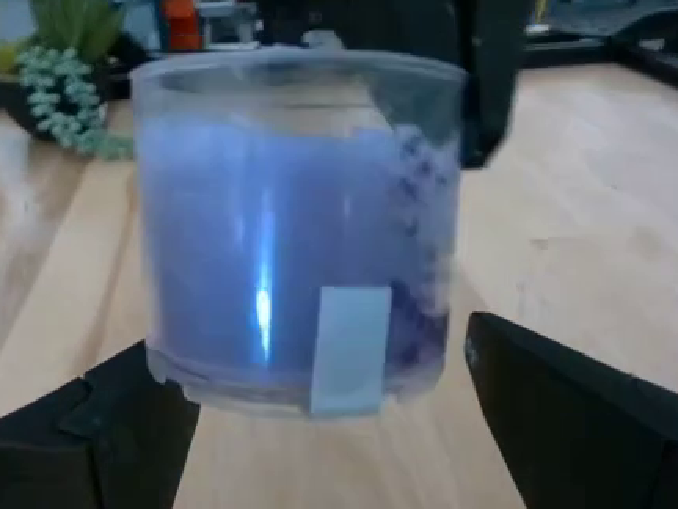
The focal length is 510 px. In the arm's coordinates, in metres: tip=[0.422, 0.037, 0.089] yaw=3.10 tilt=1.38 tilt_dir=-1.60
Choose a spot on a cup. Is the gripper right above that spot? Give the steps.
Cup: pixel (298, 244)
Going straight down, the gripper lands: below the picture
Offset right in the picture ≈ -0.006 m
Offset up in the picture ≈ -0.029 m (measured in the arm's xy plane; from this camera angle, the point appears above the landing spot)
Picture right, in the arm's axes = (cos(yaw), sin(yaw)) = (cos(3.10), sin(3.10)) = (-0.999, 0.042)
Picture up, in the arm's axes = (-sin(yaw), cos(yaw)) = (-0.042, -0.999)
Move = offset right × picture right + offset up × picture up = -0.006 × (-0.999, 0.042) + (-0.029) × (-0.042, -0.999) = (0.007, 0.029) m
New position = tip + move = (0.422, 0.037) + (0.007, 0.029) = (0.429, 0.066) m
Distance to move = √(0.007² + 0.029²) = 0.030 m
Lined up (within 0.02 m)? 0.030 ≥ 0.02, so no
